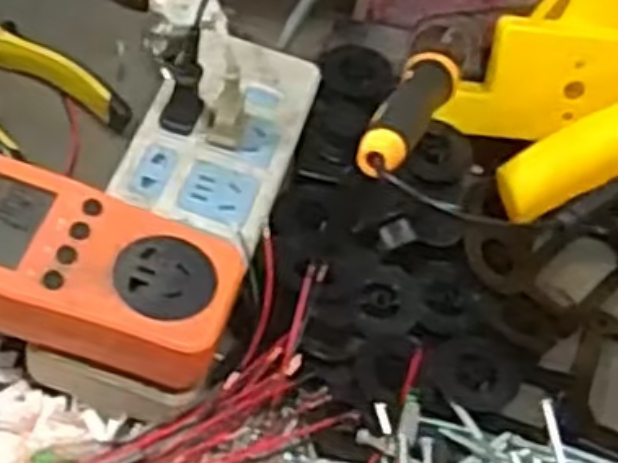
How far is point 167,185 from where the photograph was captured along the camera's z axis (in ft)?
1.59

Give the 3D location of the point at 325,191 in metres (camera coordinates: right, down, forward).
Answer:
(0.007, -0.020, 0.524)

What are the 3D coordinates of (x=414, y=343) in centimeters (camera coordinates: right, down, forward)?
(4.7, 5.2, 47.4)

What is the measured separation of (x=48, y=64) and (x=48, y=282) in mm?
198

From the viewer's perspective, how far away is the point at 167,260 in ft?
1.35

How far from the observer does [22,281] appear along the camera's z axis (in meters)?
0.39

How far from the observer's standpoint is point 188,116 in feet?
1.69

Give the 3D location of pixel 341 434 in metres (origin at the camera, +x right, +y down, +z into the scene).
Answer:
(0.013, 0.087, 0.432)

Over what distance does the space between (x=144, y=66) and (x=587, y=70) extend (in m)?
0.24

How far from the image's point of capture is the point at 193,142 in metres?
0.50

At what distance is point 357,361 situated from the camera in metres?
0.46

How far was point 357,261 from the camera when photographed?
49.9cm

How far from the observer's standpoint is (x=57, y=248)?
400 millimetres

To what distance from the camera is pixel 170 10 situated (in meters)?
0.57
